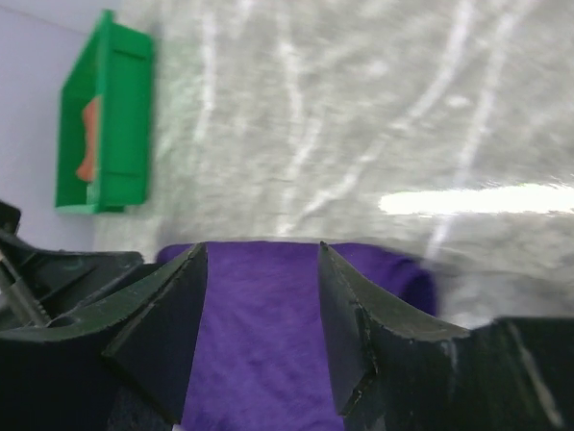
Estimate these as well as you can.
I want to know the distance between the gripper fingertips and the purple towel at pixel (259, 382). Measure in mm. The separation between the fingertips and the purple towel at pixel (259, 382) measures 147 millimetres.
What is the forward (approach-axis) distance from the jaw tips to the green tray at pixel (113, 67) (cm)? The gripper's remaining advance to be level with the green tray at pixel (113, 67) is 33.0 centimetres.
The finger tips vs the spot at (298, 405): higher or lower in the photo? The finger tips are higher in the photo.
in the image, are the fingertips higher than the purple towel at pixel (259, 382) Yes.
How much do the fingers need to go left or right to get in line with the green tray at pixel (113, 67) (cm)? Taken left-right from the claw, the green tray at pixel (113, 67) is located 18.7 centimetres to the left.
